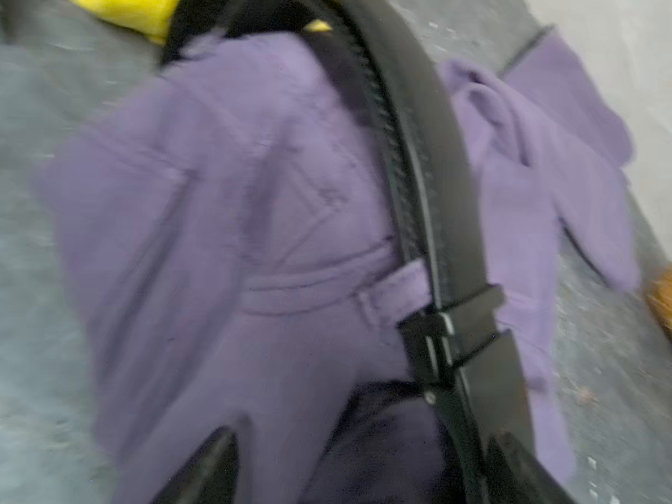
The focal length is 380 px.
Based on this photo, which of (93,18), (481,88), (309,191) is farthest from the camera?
(481,88)

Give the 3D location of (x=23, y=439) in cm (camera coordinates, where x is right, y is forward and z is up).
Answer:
(-12.3, 16.7, -6.9)

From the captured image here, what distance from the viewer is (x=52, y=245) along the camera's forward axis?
182 mm

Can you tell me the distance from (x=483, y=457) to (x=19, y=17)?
10.26 inches

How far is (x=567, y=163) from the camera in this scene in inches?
14.53

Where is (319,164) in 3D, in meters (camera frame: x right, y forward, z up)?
(-0.005, 0.114, 0.025)

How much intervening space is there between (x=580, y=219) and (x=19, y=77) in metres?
0.45

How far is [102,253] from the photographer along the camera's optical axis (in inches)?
5.02

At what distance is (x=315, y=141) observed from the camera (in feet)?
0.38

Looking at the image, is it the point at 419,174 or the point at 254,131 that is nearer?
the point at 419,174

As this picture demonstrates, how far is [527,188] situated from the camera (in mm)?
324

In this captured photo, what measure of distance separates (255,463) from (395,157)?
0.259 feet

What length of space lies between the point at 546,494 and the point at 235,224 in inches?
3.98

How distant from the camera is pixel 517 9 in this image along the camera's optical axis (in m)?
0.45

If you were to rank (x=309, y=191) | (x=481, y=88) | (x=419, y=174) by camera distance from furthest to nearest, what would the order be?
(x=481, y=88) > (x=309, y=191) > (x=419, y=174)

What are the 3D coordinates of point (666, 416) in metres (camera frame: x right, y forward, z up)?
(0.405, 0.440, -0.188)

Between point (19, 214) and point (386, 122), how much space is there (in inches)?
6.89

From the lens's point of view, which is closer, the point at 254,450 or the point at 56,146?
the point at 254,450

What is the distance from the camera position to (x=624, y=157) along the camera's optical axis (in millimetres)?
485

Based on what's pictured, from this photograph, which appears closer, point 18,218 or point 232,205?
point 232,205

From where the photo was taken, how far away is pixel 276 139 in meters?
0.12

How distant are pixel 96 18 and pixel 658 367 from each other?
644mm

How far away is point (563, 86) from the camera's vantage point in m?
0.42
